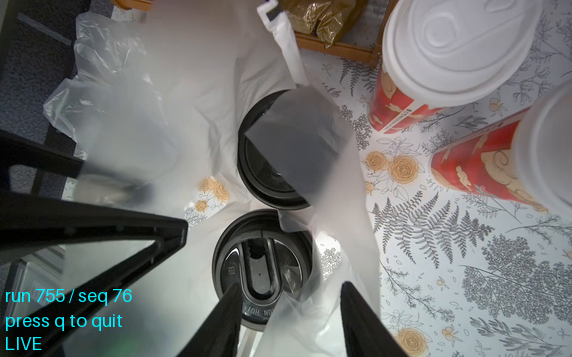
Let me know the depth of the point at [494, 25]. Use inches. around 4.9 inches
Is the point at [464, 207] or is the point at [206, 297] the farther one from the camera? the point at [206, 297]
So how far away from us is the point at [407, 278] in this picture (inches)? around 11.7 inches
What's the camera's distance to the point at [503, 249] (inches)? around 10.8 inches
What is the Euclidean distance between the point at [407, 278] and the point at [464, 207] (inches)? around 4.9 inches
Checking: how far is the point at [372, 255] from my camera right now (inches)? around 10.6 inches
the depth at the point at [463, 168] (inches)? around 8.3 inches
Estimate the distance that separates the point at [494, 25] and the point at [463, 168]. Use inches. around 5.1 inches
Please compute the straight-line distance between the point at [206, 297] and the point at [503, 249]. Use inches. around 18.3 inches
